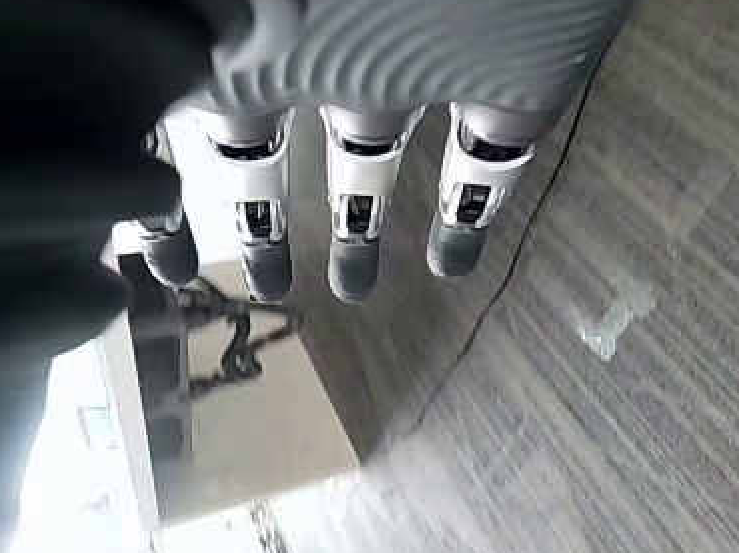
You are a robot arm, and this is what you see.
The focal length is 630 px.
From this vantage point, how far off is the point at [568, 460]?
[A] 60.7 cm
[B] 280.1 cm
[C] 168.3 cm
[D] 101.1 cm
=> D
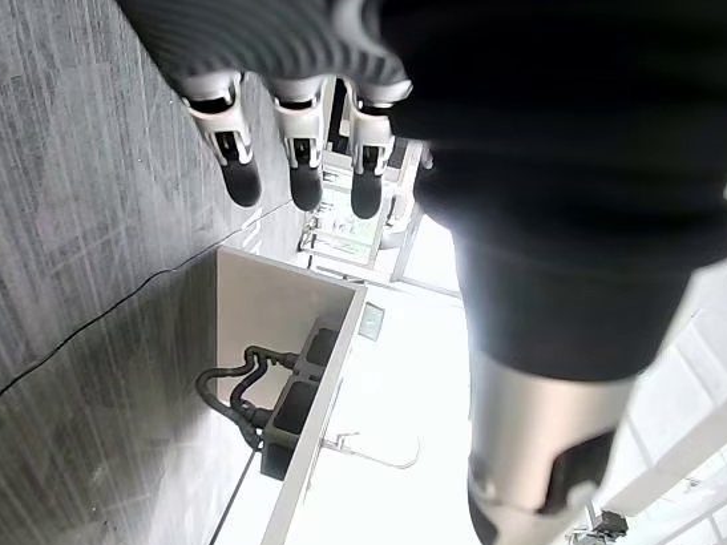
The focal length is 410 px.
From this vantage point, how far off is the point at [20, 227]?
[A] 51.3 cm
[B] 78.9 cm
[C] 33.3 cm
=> B
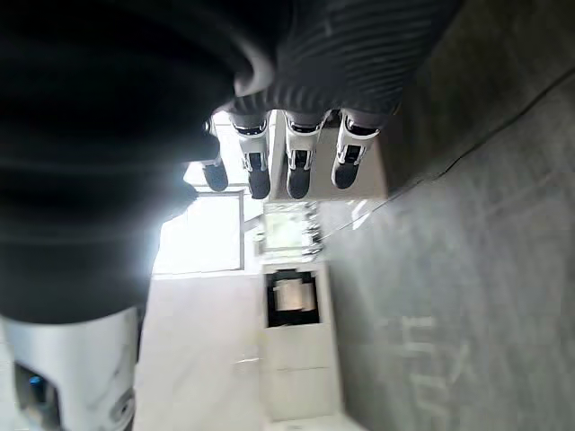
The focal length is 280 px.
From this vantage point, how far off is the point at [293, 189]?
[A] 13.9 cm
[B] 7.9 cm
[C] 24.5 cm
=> C
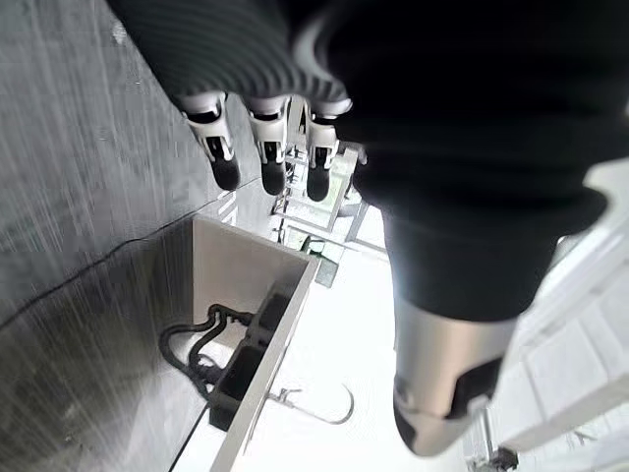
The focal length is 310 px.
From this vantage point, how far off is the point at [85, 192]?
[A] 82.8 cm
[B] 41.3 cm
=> A
